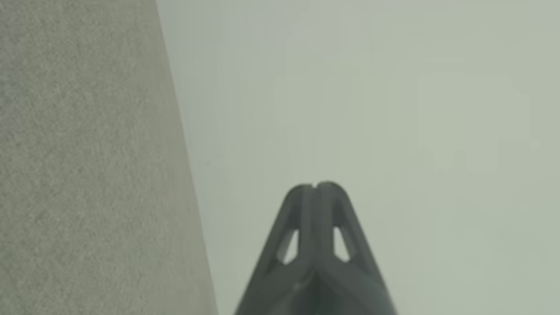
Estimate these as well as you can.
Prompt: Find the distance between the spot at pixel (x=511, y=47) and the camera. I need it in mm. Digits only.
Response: 603

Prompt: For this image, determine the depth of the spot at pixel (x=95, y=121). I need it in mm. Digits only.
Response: 288

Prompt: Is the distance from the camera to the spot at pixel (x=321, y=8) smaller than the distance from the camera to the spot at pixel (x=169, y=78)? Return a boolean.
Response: False

